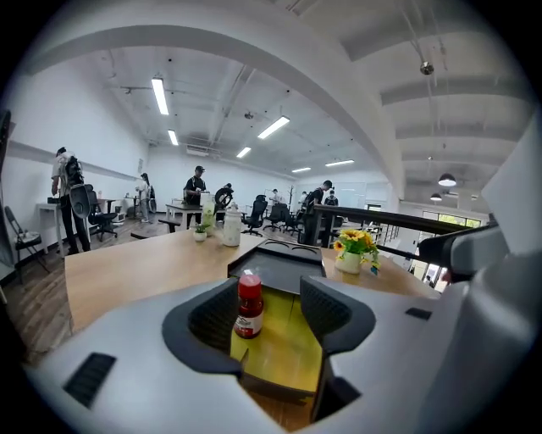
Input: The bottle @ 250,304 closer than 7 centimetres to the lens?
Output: No.
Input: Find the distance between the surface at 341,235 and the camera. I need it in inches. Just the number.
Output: 16.3
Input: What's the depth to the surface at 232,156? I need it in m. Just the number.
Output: 5.104
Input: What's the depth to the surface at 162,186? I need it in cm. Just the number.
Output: 377.8
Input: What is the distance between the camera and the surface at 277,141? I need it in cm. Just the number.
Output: 454.4
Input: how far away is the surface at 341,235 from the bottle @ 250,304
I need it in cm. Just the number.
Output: 38.5
